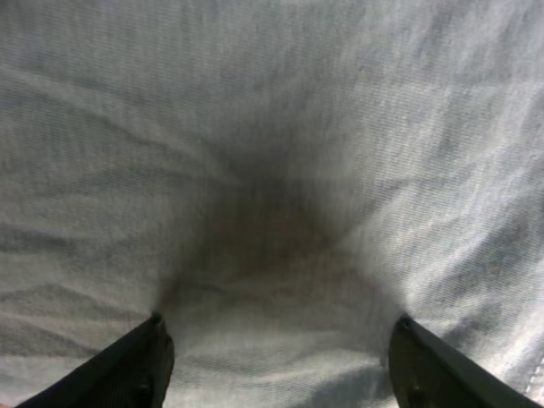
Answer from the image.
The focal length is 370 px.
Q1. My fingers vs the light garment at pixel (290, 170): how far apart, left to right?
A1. Approximately 3 millimeters to the right.

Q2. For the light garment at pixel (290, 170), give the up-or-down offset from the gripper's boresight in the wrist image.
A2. Moving 46 millimeters up aligns it.

